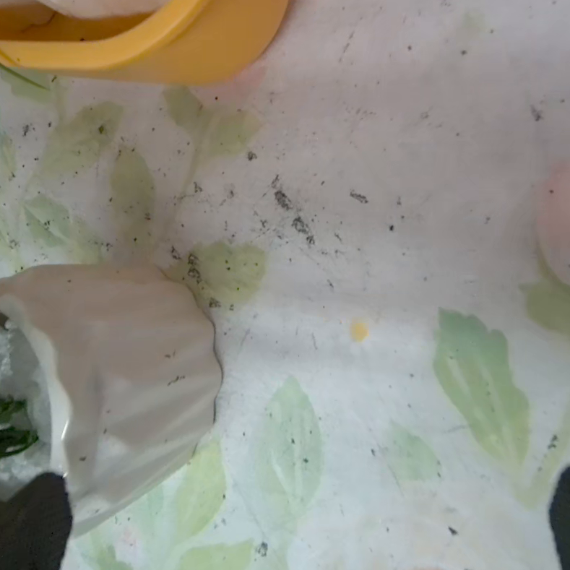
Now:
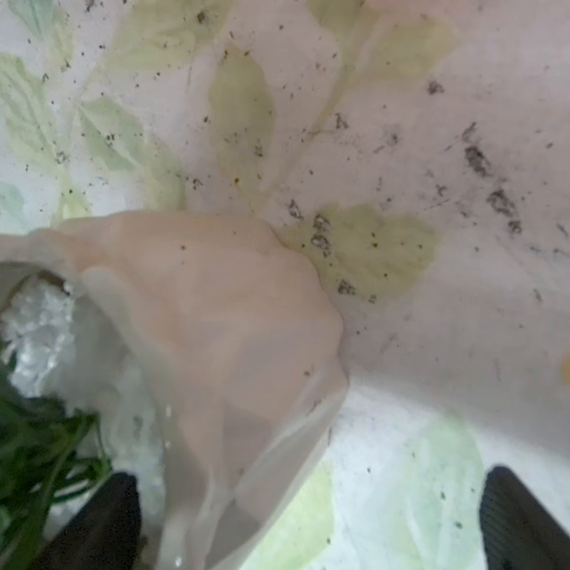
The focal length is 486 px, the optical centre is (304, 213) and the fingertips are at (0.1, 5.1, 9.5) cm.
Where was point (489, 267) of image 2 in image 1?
[299, 270]
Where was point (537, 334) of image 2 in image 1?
[334, 310]
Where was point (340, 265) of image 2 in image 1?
[208, 287]
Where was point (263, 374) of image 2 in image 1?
[123, 352]
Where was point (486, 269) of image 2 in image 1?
[298, 272]
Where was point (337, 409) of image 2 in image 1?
[212, 390]
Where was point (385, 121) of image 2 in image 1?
[224, 182]
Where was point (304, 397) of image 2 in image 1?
[164, 371]
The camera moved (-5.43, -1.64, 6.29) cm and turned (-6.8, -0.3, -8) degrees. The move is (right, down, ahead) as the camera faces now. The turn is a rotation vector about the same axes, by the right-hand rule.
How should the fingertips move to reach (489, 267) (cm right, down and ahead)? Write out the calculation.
Same point in image 1: (299, 270)
Lens distortion: small
Corrected for the turn = (299, 270) rotated by (6.8, 0.3, 8) degrees = (298, 211)
Disparity in x = 298 - 489 = -191 px
Pixels from centre = 298 - 304 = -6 px
Depth = (focal length × move right - pixels from centre × move ahead) / disparity = (486 × (-5.43) - (-6) × 6.29) / (-191) = (-2638.98 - (-37.74)) / (-191) = -2601.24 / (-191) = 13.6 cm
Right of the camera = (x - centre x) × depth / focal length = (489 - 304) × 13.6 / 486 = 5.2 cm
Down from the camera = (y - centre y) × depth / focal length = (267 - 213) × 13.6 / 486 = 1.5 cm
Offset = (right, down, depth) - fingertips = (5.2, 1.5, 13.6) - (0.1, 5.1, 9.5) = (5.1, -3.6, 4.1) cm
If I closed now, would that point be between the fingertips? no
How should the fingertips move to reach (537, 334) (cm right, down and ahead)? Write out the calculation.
Same point in image 1: (334, 310)
Lens distortion: small
Corrected for the turn = (334, 310) rotated by (6.8, 0.3, 8) degrees = (326, 255)
Disparity in x = 326 - 537 = -211 px
Pixels from centre = 326 - 304 = 22 px
Depth = (focal length × move right - pixels from centre × move ahead) / disparity = (486 × (-5.43) - 22 × 6.29) / (-211) = (-2638.98 - 138.38) / (-211) = -2777.36 / (-211) = 13.2 cm
Right of the camera ≈ 6.3 cm
Down from the camera ≈ 3.1 cm
Offset = (right, down, depth) - fingertips = (6.3, 3.1, 13.2) - (0.1, 5.1, 9.5) = (6.2, -2.0, 3.7) cm
If I closed now, would that point be between the fingertips? no
